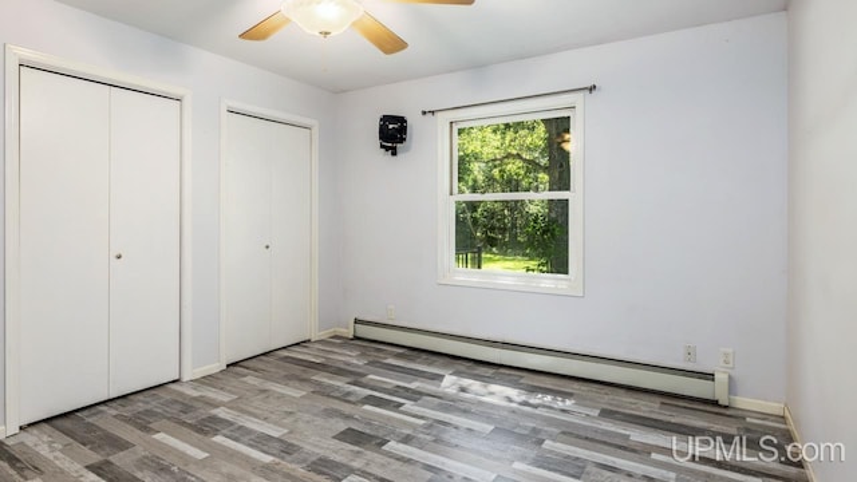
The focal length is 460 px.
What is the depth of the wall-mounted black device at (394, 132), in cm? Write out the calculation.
Opposite edges: (393, 114), (393, 155)
Real span: about 38.0 cm
Apparent span = 155 - 114 = 41 px
Depth = focal length * real span / apparent span = 460 * 38.0 / 41 = 426.3 cm
